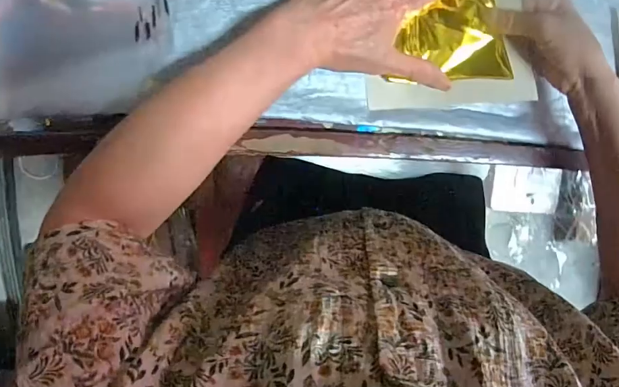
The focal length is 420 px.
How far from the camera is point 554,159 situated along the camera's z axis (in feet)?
1.244

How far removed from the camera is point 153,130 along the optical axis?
27.3cm

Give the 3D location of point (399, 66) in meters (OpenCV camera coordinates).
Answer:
(0.078, -0.107, 0.337)

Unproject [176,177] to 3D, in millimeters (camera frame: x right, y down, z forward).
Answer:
(-92, -11, 279)

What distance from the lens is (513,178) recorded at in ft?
3.266

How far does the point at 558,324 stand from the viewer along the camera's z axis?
0.905 ft

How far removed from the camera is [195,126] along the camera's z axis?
11.00 inches

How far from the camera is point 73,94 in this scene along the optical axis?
32.3cm

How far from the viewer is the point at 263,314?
0.257 metres

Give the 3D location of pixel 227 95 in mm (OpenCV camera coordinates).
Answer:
(-57, -71, 288)

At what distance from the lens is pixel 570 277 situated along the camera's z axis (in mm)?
1269

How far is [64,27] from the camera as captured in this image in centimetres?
31.0
